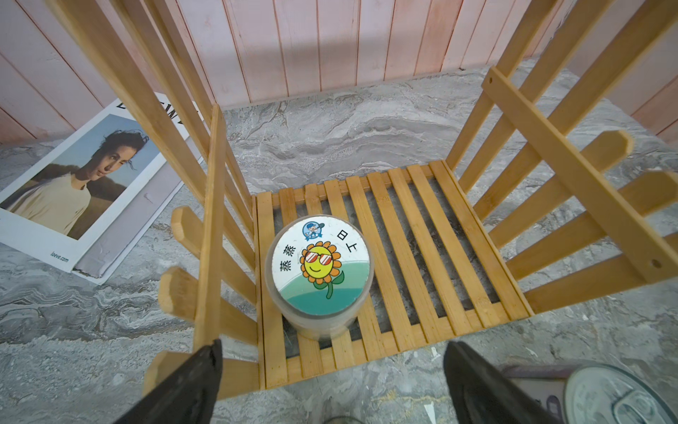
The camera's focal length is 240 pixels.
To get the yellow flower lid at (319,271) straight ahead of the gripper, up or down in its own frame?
down
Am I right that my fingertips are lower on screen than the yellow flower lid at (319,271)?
yes
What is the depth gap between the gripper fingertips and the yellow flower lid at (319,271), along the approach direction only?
~7.6 centimeters
